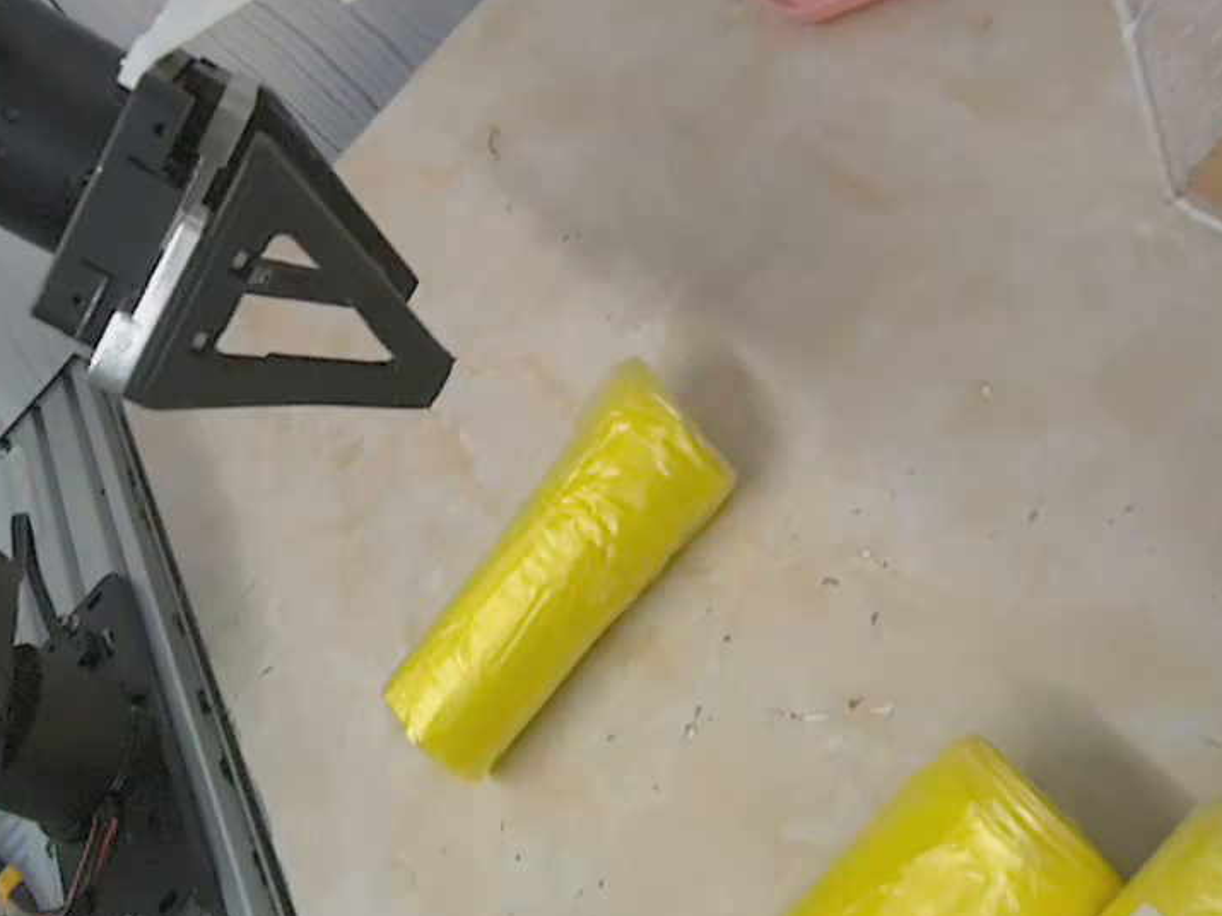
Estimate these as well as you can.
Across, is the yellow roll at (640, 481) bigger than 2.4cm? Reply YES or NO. YES
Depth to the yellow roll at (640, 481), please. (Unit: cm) 38.5cm
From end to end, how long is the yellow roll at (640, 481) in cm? 13.5cm
